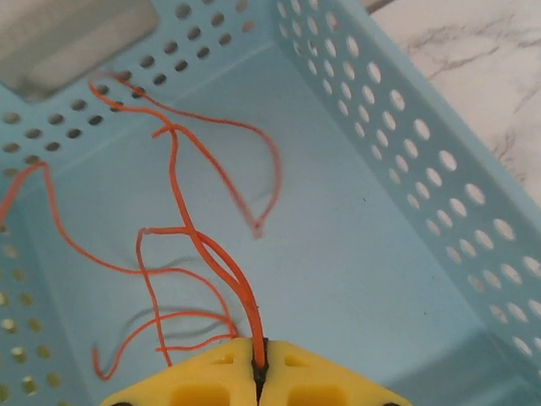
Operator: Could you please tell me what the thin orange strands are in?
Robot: The thin orange strands are in a light blue basket with holes in its sides.
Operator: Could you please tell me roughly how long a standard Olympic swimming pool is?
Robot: About 50 metres.
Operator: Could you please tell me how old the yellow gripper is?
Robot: I can't tell from the photo.
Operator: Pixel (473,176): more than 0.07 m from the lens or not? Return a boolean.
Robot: true
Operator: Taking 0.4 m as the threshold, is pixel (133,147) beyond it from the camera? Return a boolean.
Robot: false
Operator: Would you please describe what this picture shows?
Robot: A yellow gripper is at the bottom edge of the picture, with thin orange-red strands hanging in a light blue basket with holes in its sides, beside a pale marbled surface.
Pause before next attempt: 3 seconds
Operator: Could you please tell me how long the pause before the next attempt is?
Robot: The pause before the next attempt is 3 seconds.
